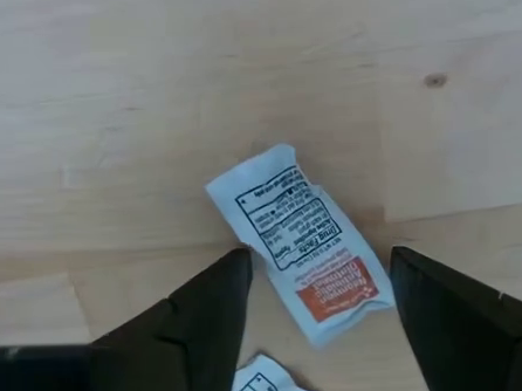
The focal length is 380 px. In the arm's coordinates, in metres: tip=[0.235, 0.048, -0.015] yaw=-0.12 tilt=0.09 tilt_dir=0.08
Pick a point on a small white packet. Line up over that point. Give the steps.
Small white packet: at (286, 219)
Where the gripper would land: (315, 260)
Offset right in the picture: about -0.009 m
Offset up in the picture: about 0.015 m
Picture right, in the arm's axes = (cos(yaw), sin(yaw)) = (cos(-0.12), sin(-0.12)) = (0.993, -0.120)
Picture up, in the arm's axes = (-sin(yaw), cos(yaw)) = (0.120, 0.993)
Move = offset right * picture right + offset up * picture up = -0.009 * (0.993, -0.120) + 0.015 * (0.120, 0.993) = (-0.007, 0.016) m
Target = tip + move = (0.235, 0.048) + (-0.007, 0.016) = (0.228, 0.064) m
Distance to move = sqrt((-0.007)^2 + 0.016^2) = 0.017 m
Lined up before moving (within 0.02 m)? 0.017 < 0.02, so yes
